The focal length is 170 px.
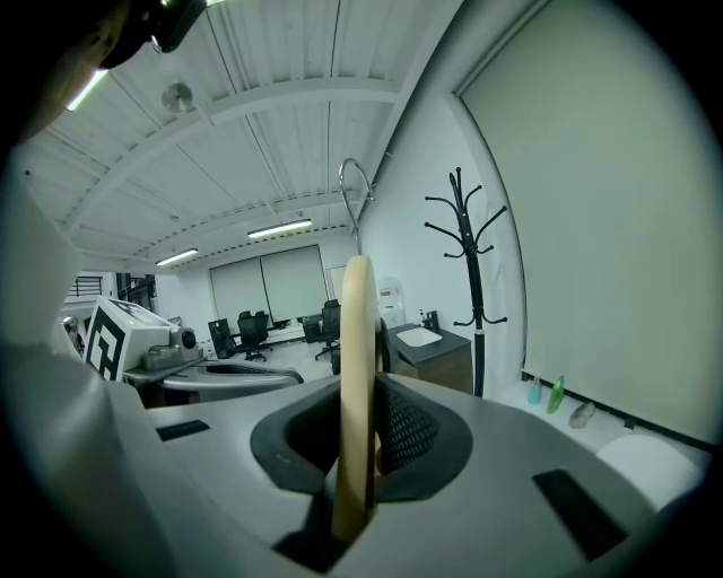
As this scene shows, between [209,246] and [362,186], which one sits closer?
[362,186]

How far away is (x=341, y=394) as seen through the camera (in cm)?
7.5

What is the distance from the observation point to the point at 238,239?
11.679 feet

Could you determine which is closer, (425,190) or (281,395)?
(281,395)

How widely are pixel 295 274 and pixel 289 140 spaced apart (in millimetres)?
3393

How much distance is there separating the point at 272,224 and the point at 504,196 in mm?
3802

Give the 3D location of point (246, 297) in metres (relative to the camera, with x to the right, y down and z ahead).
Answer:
(-3.195, 0.216, 4.119)

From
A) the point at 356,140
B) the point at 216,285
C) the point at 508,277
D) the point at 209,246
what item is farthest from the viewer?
the point at 216,285

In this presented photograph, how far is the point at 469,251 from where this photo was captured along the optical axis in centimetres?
68.7

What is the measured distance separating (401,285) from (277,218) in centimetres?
263.3

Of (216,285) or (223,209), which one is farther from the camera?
(216,285)

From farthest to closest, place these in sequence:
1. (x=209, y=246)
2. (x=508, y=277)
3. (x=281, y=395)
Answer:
(x=209, y=246) → (x=508, y=277) → (x=281, y=395)

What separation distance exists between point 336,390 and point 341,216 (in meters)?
4.124

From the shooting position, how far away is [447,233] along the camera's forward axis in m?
0.696

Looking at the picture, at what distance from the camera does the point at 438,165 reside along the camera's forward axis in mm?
1056

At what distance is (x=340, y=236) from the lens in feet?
14.561

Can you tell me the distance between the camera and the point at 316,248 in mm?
4438

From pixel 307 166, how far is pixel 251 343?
369.3 centimetres

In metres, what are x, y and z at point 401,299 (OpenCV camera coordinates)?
(0.521, 0.142, 2.340)

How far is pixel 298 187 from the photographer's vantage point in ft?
7.580

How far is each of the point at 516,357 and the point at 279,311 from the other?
4.790m

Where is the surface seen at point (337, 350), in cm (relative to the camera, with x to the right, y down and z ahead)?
(-50.8, 115.1, 309.2)

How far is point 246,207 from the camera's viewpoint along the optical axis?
236.4 cm
